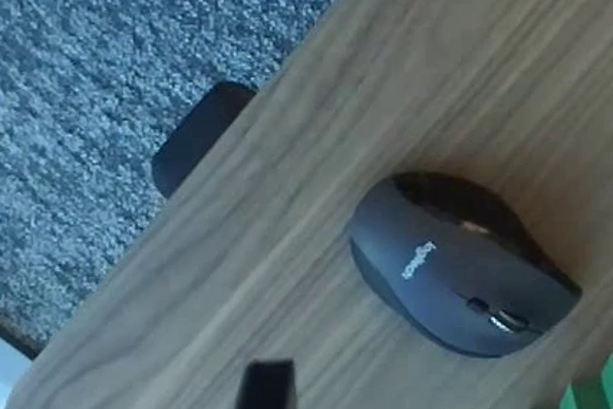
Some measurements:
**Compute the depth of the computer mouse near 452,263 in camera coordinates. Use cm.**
45.0 centimeters

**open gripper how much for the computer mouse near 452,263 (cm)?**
6.6 centimeters

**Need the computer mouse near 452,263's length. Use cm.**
9.9 centimeters

